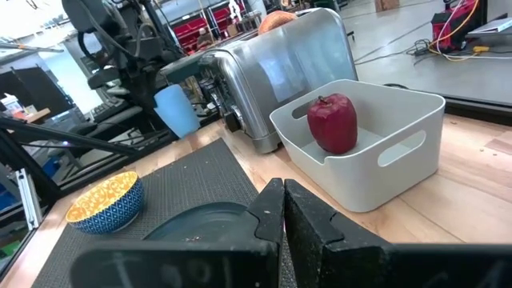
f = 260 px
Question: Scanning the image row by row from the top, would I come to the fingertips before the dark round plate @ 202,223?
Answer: Yes.

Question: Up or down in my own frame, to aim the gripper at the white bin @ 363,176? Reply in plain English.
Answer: Shift down.

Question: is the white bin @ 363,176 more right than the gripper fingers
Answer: yes

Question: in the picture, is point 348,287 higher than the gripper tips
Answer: No.

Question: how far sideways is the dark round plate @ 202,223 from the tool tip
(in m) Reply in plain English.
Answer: 0.087m left, more or less.

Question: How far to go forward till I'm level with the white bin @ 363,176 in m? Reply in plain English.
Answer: 0.123m or so.

